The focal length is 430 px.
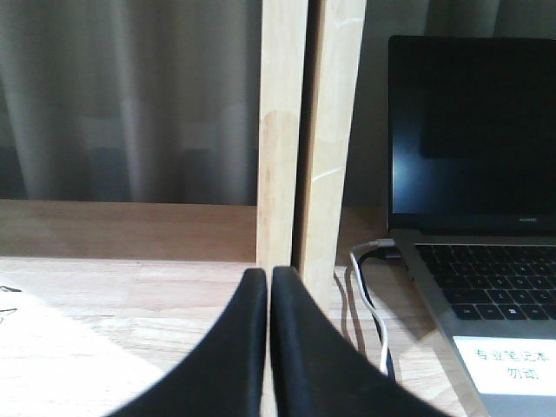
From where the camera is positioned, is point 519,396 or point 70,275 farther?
point 70,275

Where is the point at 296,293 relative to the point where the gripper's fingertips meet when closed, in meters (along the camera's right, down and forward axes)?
(0.007, -0.006, -0.021)

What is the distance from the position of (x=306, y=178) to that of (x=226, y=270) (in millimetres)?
233

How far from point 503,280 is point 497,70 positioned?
8.48 inches

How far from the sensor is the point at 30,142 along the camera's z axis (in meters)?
0.573

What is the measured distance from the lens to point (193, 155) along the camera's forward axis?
0.582 m

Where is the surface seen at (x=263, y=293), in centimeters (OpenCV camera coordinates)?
(0.0, 2.4, 10.0)

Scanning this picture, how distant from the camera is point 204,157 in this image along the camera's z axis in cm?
58.3

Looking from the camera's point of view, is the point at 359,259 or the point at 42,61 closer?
the point at 359,259

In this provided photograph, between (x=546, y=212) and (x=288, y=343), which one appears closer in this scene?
(x=288, y=343)

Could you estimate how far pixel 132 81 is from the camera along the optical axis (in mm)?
546

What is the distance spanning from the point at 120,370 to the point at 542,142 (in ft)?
1.509

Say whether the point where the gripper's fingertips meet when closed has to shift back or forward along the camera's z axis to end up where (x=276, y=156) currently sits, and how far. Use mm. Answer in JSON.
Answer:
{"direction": "forward", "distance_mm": 76}

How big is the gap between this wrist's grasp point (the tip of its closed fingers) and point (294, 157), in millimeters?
95

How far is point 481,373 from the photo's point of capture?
300 mm

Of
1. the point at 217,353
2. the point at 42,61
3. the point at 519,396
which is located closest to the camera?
the point at 217,353

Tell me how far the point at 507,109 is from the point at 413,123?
0.098 metres

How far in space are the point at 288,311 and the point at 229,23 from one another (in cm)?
48.1

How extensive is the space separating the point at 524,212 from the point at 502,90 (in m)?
0.133

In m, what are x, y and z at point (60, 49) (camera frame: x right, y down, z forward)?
(-0.248, -0.172, 0.530)

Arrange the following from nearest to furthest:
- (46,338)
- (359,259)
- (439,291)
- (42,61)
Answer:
(46,338), (439,291), (359,259), (42,61)

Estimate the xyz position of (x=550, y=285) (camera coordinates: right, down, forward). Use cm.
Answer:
(25.6, 8.4, 38.8)

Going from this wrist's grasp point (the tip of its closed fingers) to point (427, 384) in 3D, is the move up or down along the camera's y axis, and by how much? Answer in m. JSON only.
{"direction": "down", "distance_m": 0.102}

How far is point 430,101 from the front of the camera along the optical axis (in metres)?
0.456

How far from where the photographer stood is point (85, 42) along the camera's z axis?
1.730 ft

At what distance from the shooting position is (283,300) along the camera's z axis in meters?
0.097

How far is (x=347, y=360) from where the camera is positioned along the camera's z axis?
7.5 cm
